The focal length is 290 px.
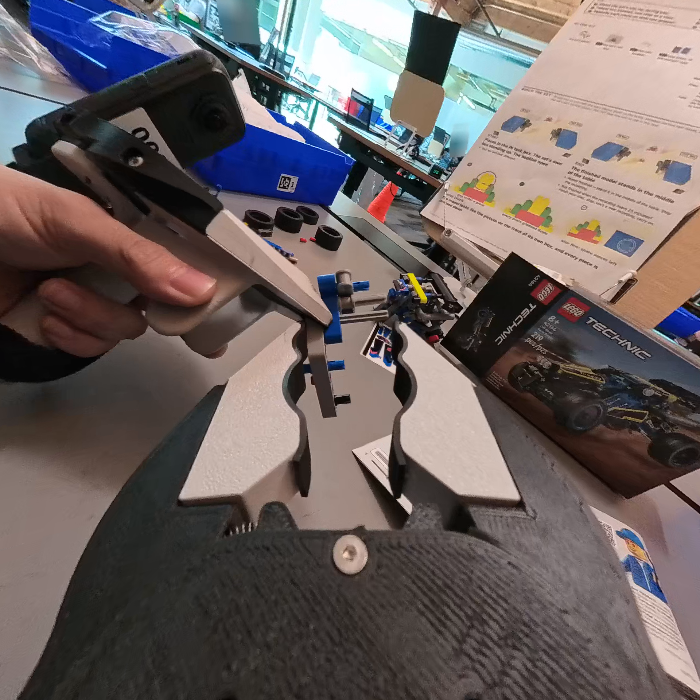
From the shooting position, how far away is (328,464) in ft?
0.680

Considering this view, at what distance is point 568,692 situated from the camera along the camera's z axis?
37 mm

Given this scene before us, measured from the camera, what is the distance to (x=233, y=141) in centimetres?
19.7

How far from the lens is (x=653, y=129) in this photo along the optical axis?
36.7 cm

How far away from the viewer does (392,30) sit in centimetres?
458.5

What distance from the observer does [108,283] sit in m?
0.137

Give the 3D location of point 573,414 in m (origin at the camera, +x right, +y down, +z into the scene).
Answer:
(0.243, 0.070, 0.319)

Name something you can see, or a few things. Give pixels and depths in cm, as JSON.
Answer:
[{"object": "partly built model", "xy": [420, 303], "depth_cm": 34.0}]

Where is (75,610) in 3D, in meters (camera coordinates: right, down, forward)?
(-0.043, 0.041, 0.046)

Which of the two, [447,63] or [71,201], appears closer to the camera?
[71,201]

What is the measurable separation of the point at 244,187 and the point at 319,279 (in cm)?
47.2

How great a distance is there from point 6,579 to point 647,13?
2.701ft

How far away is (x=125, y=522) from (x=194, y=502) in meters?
0.012

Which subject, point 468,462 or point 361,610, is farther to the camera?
point 468,462

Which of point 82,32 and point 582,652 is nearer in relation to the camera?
point 582,652

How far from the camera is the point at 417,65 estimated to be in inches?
63.46

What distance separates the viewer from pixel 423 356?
106mm

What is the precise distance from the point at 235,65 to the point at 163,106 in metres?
3.337
